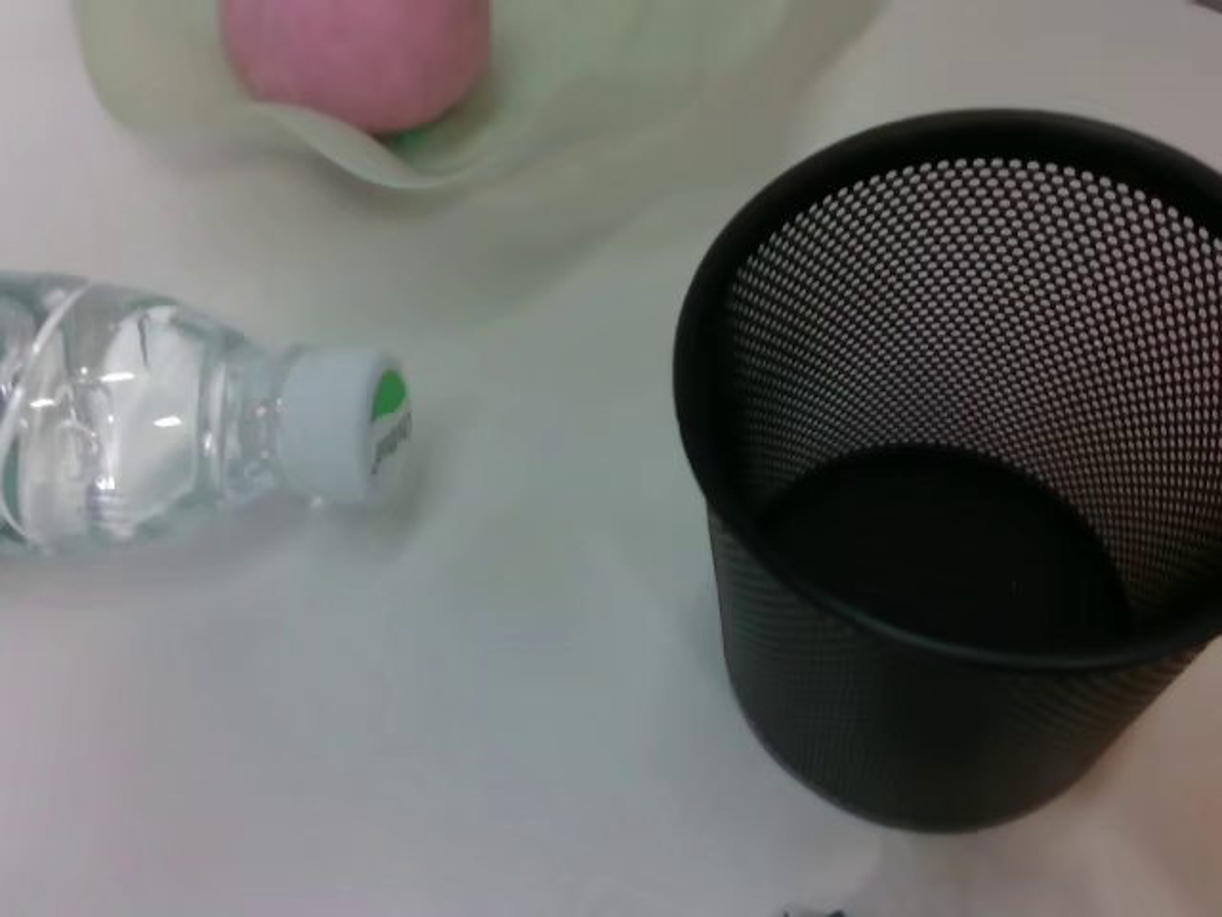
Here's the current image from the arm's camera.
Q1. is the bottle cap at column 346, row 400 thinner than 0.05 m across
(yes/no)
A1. Yes

